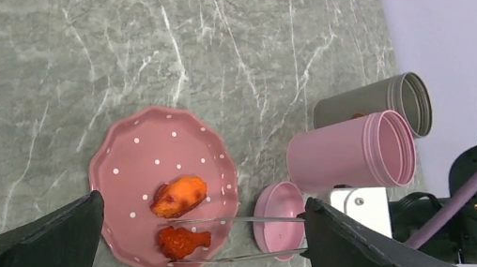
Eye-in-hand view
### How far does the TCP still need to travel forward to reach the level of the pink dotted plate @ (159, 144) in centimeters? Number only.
21.2

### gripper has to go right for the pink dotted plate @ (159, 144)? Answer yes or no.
No.

